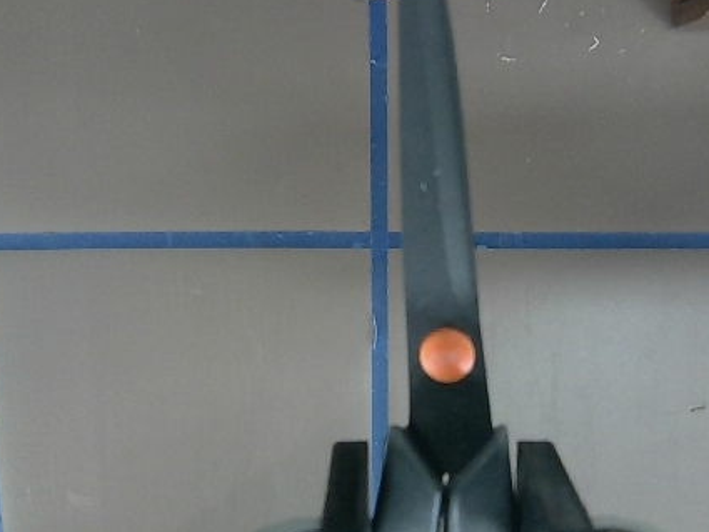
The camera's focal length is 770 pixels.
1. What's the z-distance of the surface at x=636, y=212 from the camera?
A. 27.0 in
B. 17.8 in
B. 17.8 in
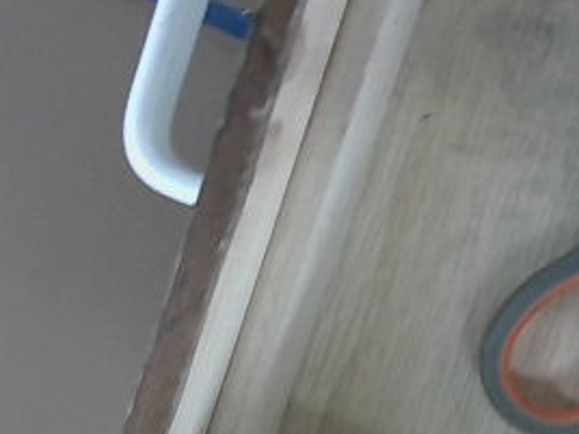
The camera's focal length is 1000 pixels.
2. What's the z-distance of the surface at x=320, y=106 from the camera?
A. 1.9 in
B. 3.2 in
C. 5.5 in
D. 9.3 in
D. 9.3 in
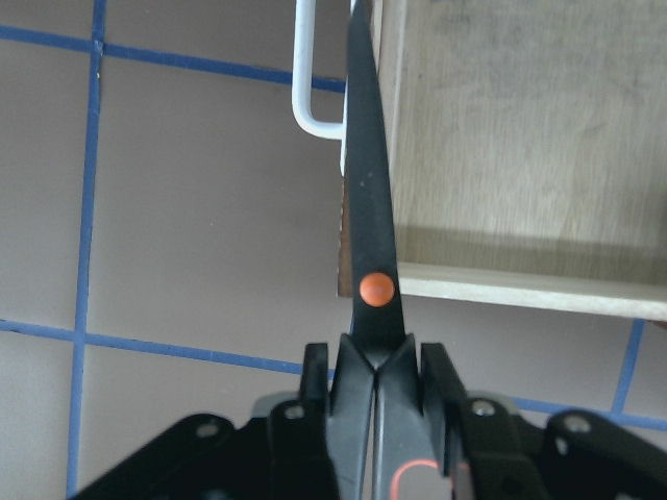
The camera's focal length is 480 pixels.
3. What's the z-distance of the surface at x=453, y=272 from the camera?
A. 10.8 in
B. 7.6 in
A. 10.8 in
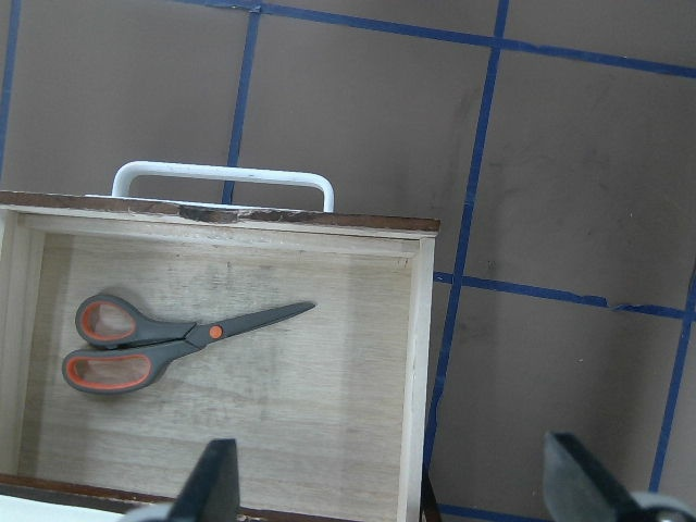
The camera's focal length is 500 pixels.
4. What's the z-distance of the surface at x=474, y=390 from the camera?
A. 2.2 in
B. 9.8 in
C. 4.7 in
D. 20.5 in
D. 20.5 in
